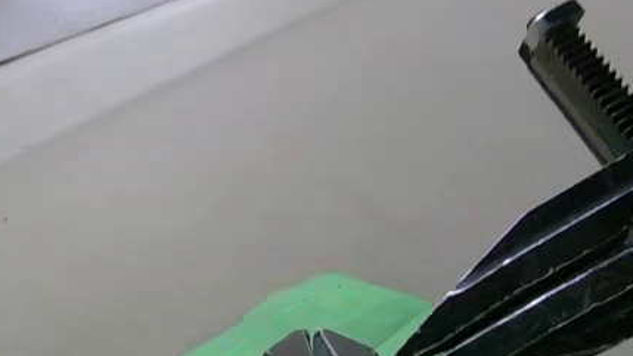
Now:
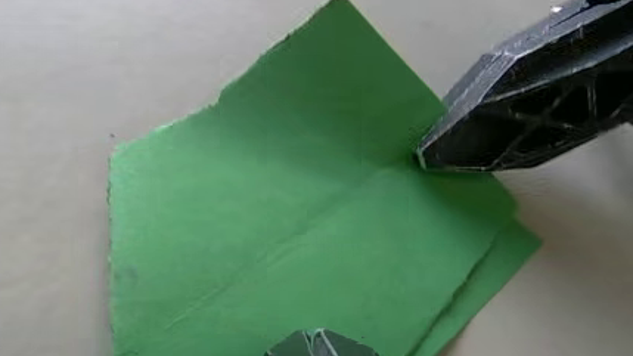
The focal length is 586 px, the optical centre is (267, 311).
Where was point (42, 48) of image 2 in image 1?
[94, 297]
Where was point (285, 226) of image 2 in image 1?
out of view
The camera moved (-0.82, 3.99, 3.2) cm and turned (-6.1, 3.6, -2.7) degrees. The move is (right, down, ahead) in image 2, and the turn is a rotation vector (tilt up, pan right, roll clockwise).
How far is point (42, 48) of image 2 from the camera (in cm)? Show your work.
Match in image 1: (94, 297)
Lens distortion: small
Without the rotation = (94, 297) rotated by (6.1, -3.6, 2.7) degrees = (54, 224)
Shift in y = 224 - 48 = 176 px
Pixels from centre = 224 - 311 = -87 px
Depth = (focal length × move down - pixels from centre × move ahead) / shift = (586 × 3.99 - (-87) × 3.2) / 176 = (2338.14 - (-278.4)) / 176 = 2616.54 / 176 = 14.9 cm
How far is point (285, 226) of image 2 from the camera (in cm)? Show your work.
Match in image 1: out of view, so can't triangulate
Estimated depth ≈ 11.9 cm
